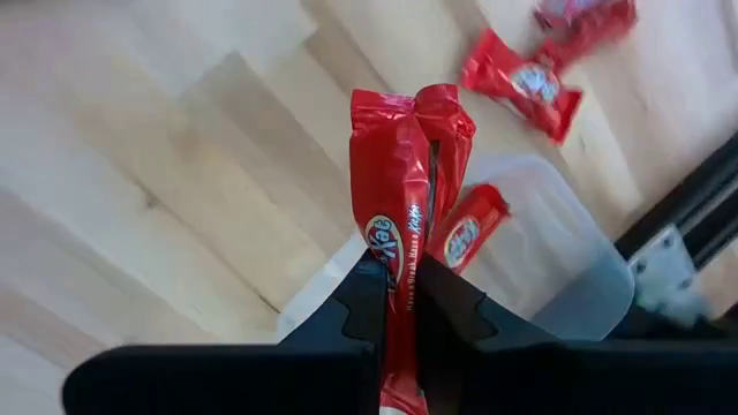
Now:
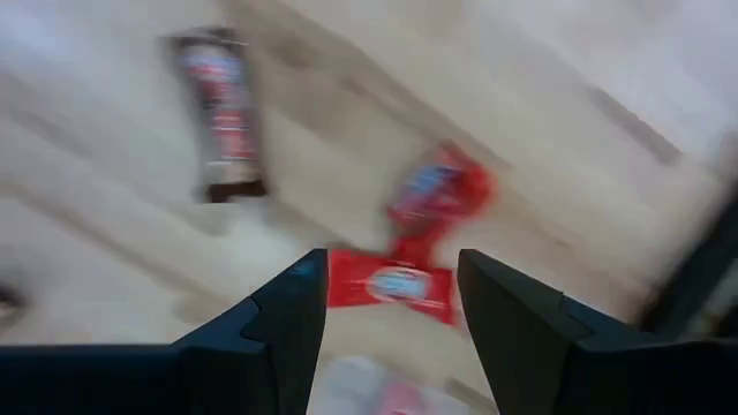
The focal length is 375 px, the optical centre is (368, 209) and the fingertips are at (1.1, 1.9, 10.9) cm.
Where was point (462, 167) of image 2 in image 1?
out of view
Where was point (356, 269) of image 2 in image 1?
[503, 53]
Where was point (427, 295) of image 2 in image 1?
[553, 102]
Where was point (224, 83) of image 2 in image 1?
out of view
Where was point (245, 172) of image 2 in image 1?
out of view
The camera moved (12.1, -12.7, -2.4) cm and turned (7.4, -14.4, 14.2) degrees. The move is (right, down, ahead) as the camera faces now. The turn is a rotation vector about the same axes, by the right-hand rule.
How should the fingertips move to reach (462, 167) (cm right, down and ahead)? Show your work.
Match in image 1: out of view, so can't triangulate
Depth ≈ 23.1 cm
Right of the camera = (x - centre x) · depth / focal length = (462 - 368) · 23.1 / 375 = 5.8 cm
Down from the camera = (y - centre y) · depth / focal length = (167 - 209) · 23.1 / 375 = -2.6 cm
Offset = (right, down, depth) - fingertips = (5.8, -2.6, 23.1) - (1.1, 1.9, 10.9) = (4.7, -4.5, 12.2) cm
Between the fingers? no
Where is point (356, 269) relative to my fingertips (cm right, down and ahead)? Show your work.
Match in image 1: (503, 53)
Lens distortion: small
Corrected for the turn = (503, 53) rotated by (-7.4, 14.4, -14.2) degrees = (569, 51)
Parallax in y = 51 - 269 = -218 px
Pixels from centre = 51 - 209 = -158 px
Depth = (focal length · move down - pixels from centre · move ahead) / parallax = (375 · (-12.7) - (-158) · (-2.4)) / (-218) = (-4762.5 - 379.2) / (-218) = -5141.7 / (-218) = 23.6 cm
Right of the camera = (x - centre x) · depth / focal length = (356 - 368) · 23.6 / 375 = -0.8 cm
Down from the camera = (y - centre y) · depth / focal length = (269 - 209) · 23.6 / 375 = 3.8 cm
Offset = (right, down, depth) - fingertips = (-0.8, 3.8, 23.6) - (1.1, 1.9, 10.9) = (-1.9, 1.9, 12.7) cm
Between the fingers? no
